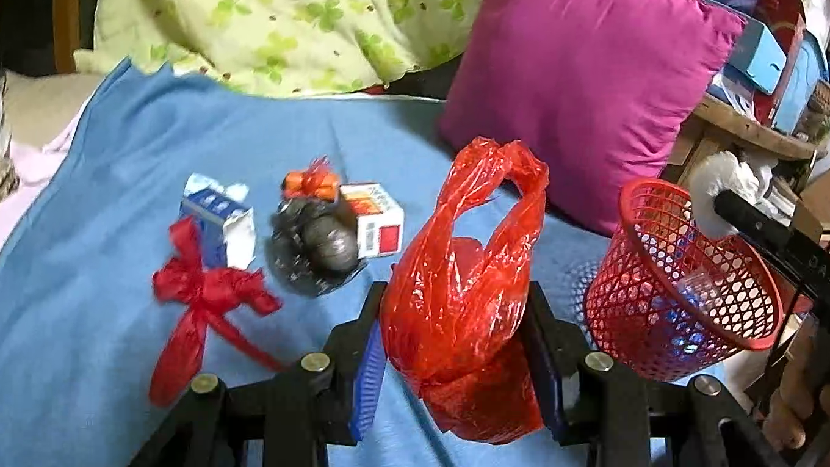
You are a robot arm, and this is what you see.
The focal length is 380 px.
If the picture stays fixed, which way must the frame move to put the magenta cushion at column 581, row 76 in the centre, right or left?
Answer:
right
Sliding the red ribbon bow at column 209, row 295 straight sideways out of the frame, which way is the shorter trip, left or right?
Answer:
left
